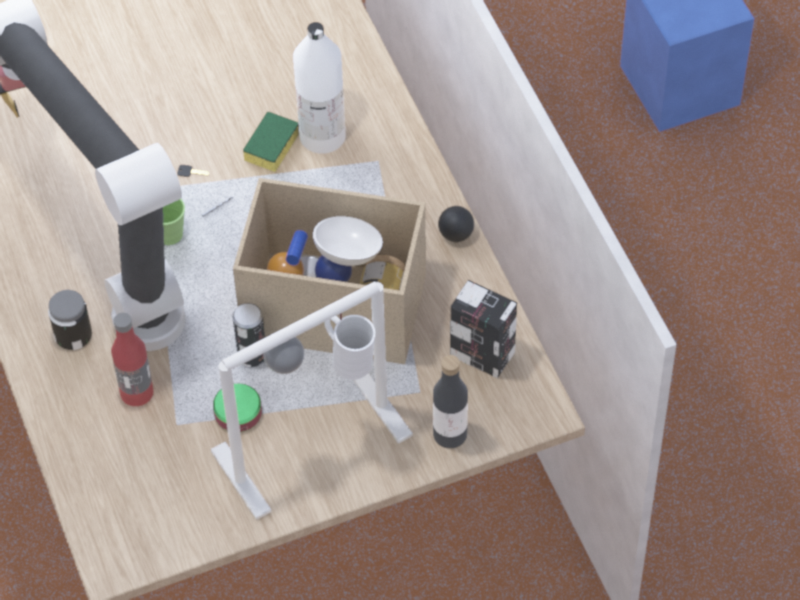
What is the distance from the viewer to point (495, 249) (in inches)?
193.77

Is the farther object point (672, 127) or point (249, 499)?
point (672, 127)

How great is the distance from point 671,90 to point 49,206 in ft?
5.562

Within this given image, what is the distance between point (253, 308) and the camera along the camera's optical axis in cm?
416.4

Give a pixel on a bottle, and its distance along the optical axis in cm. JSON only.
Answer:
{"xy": [450, 406], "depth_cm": 404.0}

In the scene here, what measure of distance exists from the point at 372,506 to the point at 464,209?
608 mm

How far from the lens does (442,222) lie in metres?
4.363

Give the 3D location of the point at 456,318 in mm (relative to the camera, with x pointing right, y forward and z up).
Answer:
(98, 4151, -32)

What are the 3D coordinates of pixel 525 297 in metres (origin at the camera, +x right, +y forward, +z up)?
(0.253, 4.817, 0.005)

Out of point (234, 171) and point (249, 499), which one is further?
point (234, 171)

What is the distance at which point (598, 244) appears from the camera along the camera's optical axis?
4.216m

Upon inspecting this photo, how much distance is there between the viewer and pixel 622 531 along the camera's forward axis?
469.2 cm

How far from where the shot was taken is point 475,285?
4.153 metres

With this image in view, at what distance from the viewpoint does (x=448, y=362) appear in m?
3.980

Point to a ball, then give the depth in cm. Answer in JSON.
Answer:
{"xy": [456, 223], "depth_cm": 435.1}

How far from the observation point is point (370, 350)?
390.6 cm

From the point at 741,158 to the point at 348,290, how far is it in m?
1.778

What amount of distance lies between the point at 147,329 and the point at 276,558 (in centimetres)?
92.5
